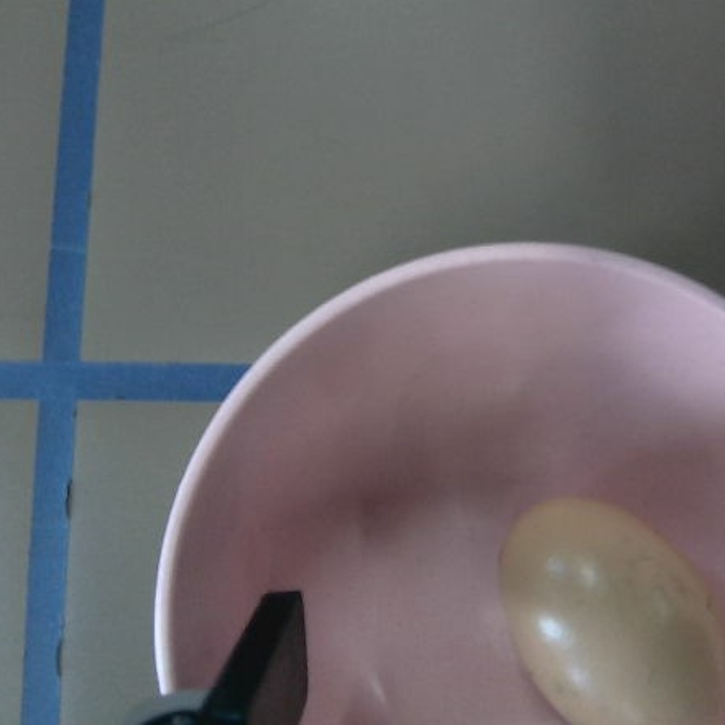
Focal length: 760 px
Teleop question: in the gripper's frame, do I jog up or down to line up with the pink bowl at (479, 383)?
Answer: up
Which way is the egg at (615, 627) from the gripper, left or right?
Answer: right
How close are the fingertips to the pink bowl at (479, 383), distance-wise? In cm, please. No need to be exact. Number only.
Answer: 5
